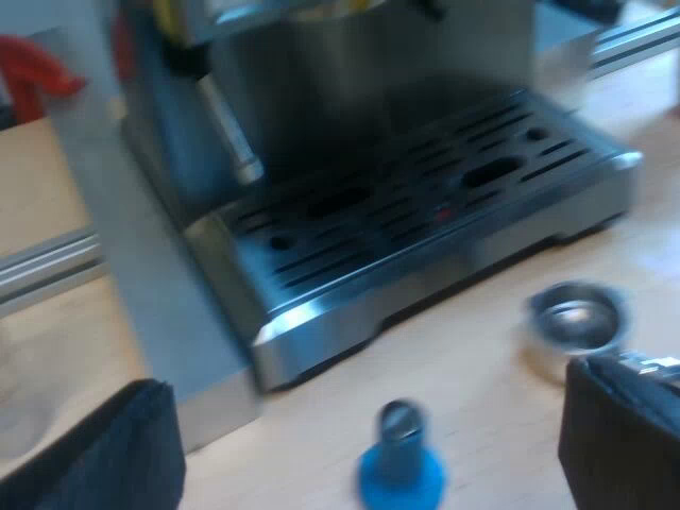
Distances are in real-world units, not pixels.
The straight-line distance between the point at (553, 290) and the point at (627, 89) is thirteen inches.
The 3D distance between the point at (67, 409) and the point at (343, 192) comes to nine inches.
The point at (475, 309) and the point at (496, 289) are one inch apart.
